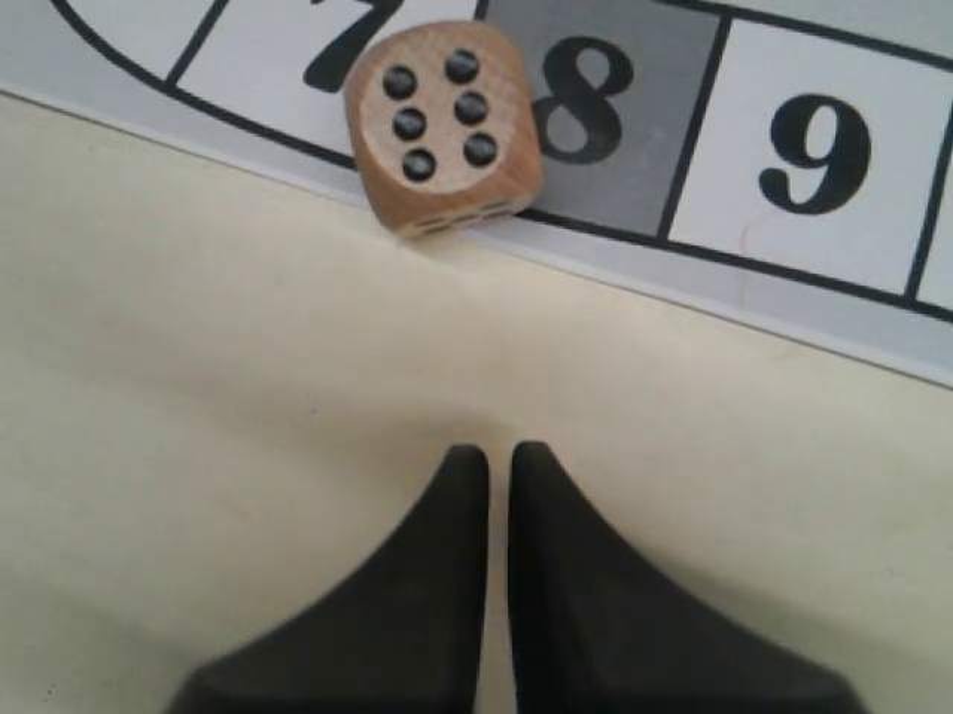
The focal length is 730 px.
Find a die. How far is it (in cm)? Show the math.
Pixel: (441, 127)
Opposite edges: (351, 145), (530, 107)
Size in pixels = √((530 − 351)² + (145 − 107)²) = 183 px
Actual size ≈ 2.9 cm
Depth = focal length × actual size ÷ size in pixels = 730 × 2.9 ÷ 183 = 11.6 cm
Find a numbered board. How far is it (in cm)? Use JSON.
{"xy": [749, 156], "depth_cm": 14.0}
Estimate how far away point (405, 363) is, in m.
0.142
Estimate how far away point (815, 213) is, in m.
0.139
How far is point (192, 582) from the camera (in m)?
0.142
